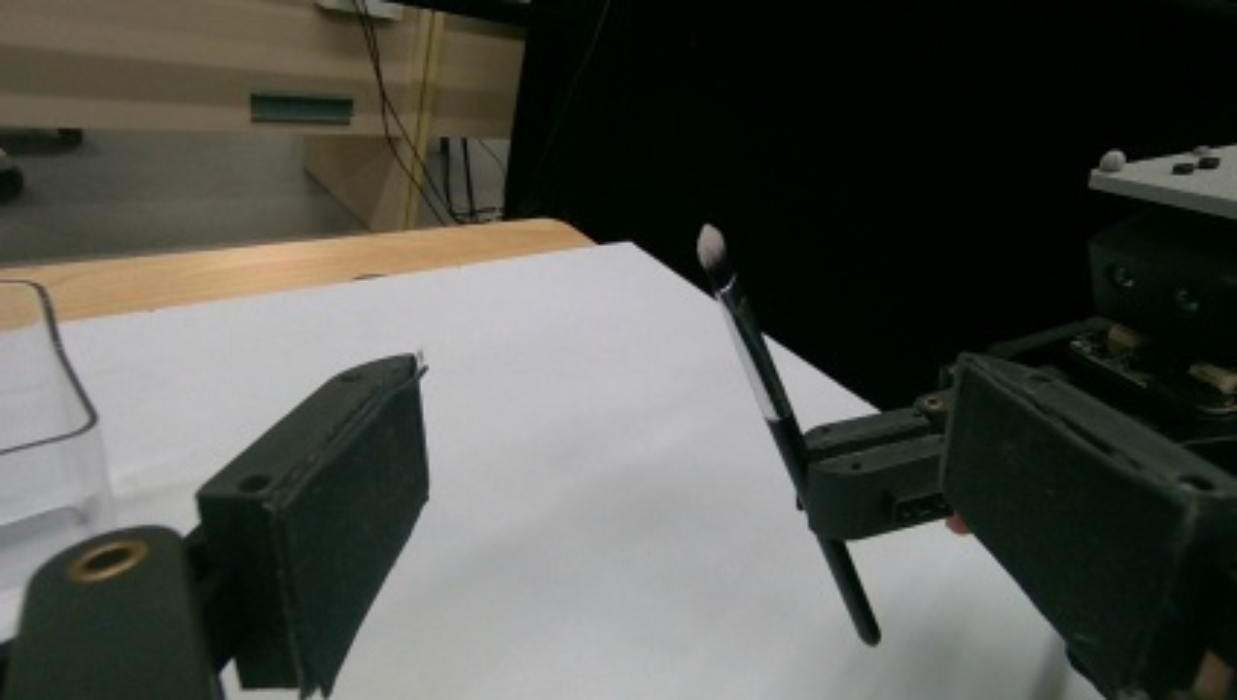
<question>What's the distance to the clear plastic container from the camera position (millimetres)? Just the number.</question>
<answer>177</answer>
